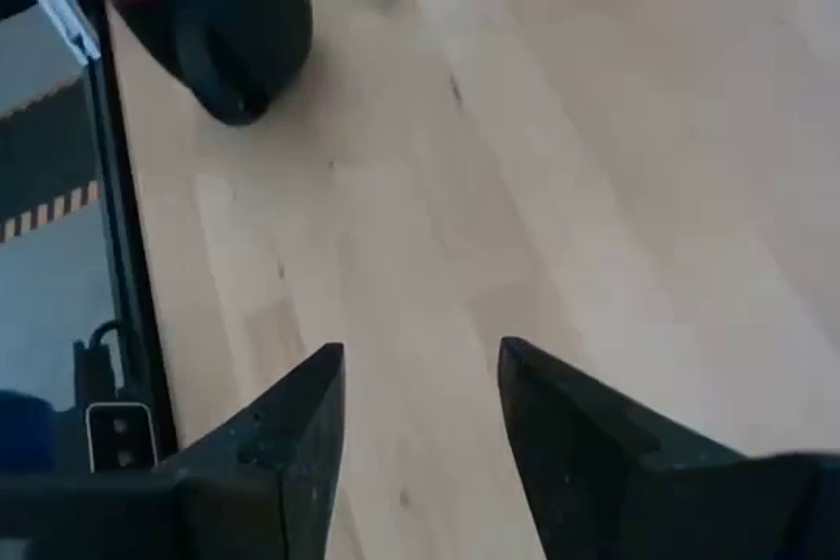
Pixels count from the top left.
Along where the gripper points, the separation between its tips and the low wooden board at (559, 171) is 0.18 m.
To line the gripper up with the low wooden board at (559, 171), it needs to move 0.09 m to the right.
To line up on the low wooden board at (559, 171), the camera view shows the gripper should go up.
